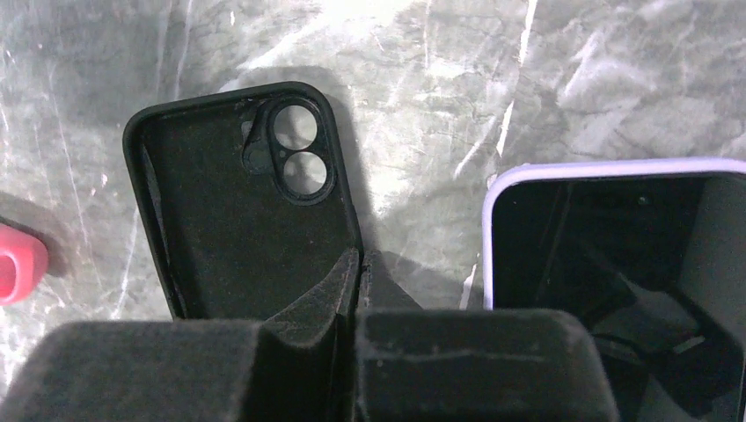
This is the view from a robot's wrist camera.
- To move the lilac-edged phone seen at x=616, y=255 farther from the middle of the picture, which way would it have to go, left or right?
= right
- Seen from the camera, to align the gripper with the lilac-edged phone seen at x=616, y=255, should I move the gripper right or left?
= right
